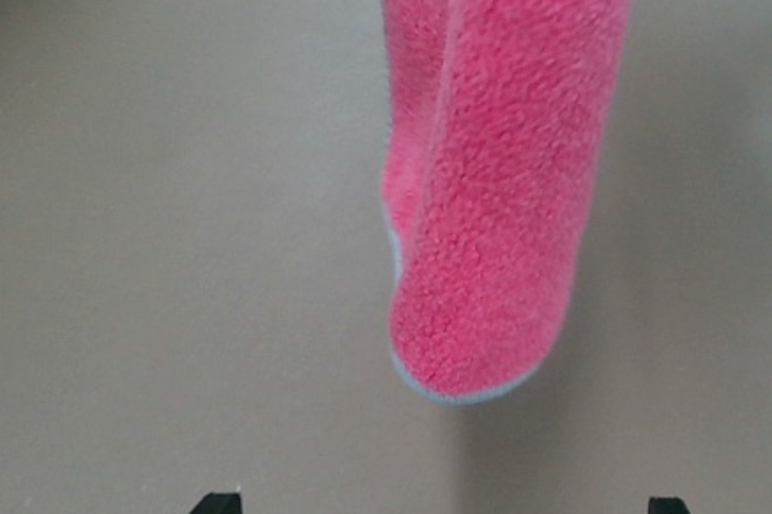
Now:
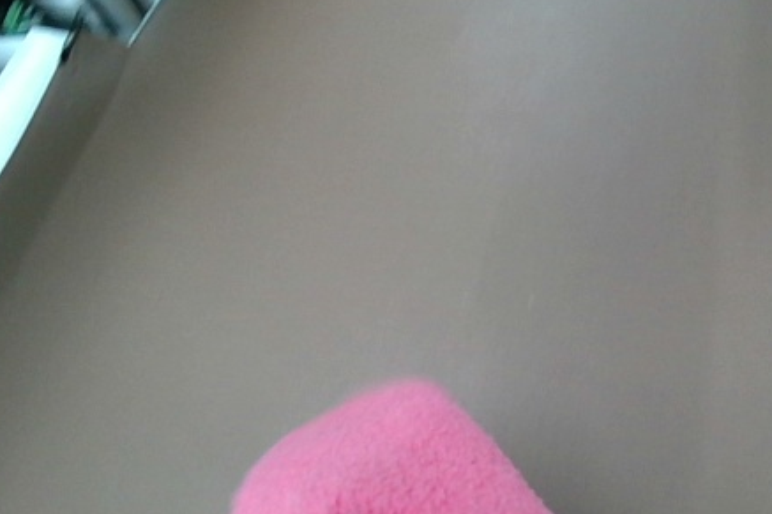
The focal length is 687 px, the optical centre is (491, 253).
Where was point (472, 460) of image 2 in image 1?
moved
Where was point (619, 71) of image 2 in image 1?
[374, 210]
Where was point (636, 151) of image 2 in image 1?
[387, 300]
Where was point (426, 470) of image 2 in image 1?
moved
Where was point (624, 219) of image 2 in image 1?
[366, 383]
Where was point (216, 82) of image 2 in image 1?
out of view
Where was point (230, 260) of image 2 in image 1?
out of view
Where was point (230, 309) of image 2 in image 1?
out of view
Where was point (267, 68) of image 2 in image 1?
out of view
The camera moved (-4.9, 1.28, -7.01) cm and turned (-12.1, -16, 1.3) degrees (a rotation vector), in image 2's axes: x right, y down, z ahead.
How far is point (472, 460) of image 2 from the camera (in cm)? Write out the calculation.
Same point in image 1: it moved, so can't triangulate
Depth by eye ≈ 16.7 cm
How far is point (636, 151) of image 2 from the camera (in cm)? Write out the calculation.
Same point in image 1: (387, 300)
Lens distortion: small
Without the rotation = (387, 300) rotated by (12.1, 16, -1.3) degrees = (580, 153)
Disparity in x = 580 − 636 = -56 px
Pixels from centre = 580 − 491 = 89 px
Depth = (focal length × move right − pixels from centre × move ahead) ÷ disparity = (687 × (-4.9) − 89 × (-7.01)) ÷ (-56) = (-3366.3 − (-623.89)) ÷ (-56) = -2742.41 ÷ (-56) = 49.0 cm
